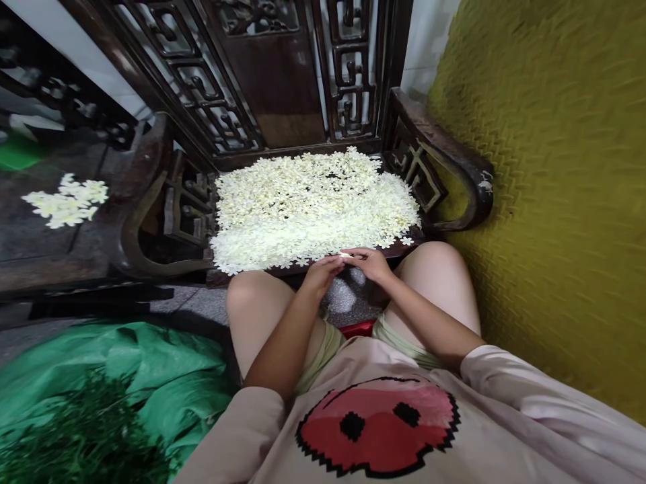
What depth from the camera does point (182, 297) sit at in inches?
36.53

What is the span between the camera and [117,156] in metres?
0.52

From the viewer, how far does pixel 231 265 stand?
56.4 centimetres

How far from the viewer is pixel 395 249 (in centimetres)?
54.5

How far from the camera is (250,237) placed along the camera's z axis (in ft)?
1.70

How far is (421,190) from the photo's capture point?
529 millimetres

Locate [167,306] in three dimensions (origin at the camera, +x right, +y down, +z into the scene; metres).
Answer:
(-0.608, 0.338, 0.923)

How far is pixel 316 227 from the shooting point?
536 mm

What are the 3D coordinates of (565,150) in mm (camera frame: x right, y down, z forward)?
(278, -139, 211)

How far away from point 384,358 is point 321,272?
0.714 feet

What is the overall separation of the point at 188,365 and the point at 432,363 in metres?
0.48

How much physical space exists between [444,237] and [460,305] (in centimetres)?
25.7

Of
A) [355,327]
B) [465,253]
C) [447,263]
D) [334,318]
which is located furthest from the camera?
[334,318]

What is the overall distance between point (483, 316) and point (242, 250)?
58.9 cm

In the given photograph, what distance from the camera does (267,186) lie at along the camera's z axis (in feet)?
2.13

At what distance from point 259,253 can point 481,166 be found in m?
0.51

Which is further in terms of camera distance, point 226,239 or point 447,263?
point 226,239

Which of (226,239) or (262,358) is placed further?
(226,239)

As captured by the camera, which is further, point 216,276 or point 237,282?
point 216,276

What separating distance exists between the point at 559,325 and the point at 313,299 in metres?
0.36

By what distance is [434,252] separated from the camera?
419mm

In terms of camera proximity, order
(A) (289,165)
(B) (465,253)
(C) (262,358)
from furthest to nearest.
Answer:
1. (A) (289,165)
2. (B) (465,253)
3. (C) (262,358)

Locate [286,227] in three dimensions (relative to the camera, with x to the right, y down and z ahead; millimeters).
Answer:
(-84, -47, 528)
